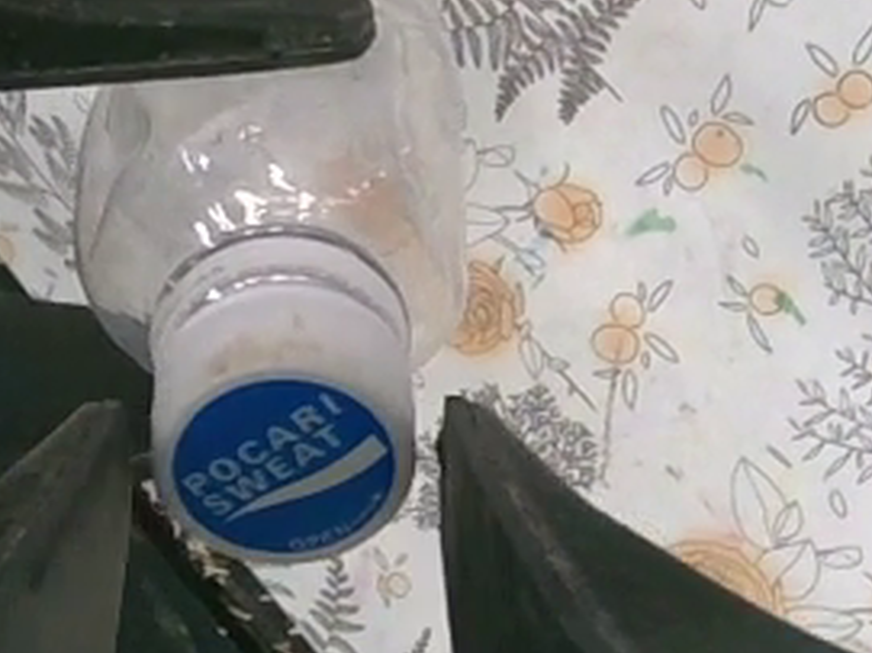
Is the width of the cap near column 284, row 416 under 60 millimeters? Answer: yes
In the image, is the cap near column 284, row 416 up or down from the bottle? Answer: down
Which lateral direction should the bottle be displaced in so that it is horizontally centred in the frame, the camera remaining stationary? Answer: right
